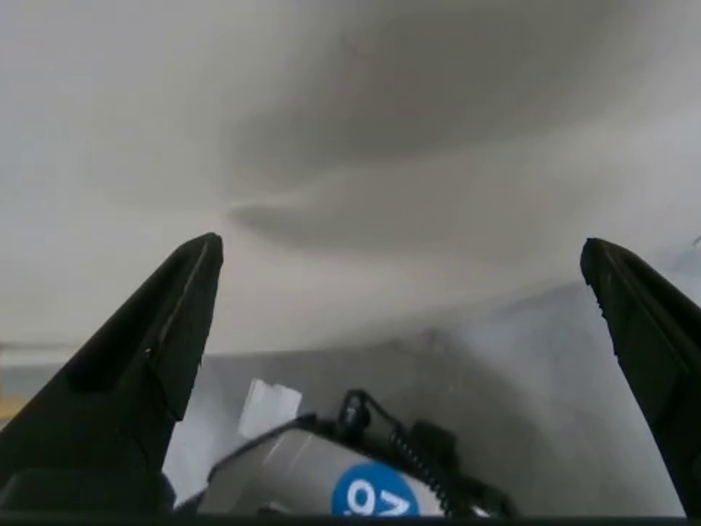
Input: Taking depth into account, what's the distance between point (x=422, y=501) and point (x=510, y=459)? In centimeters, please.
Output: I'd say 24.6 cm.
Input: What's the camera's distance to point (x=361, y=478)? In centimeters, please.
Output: The depth is 49.7 cm.
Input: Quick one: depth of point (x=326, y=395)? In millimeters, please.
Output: Point (x=326, y=395) sits about 800 mm away.
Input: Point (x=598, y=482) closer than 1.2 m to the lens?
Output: yes
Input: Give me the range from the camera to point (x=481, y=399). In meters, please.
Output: It's 0.687 m away.
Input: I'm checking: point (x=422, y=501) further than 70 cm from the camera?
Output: no
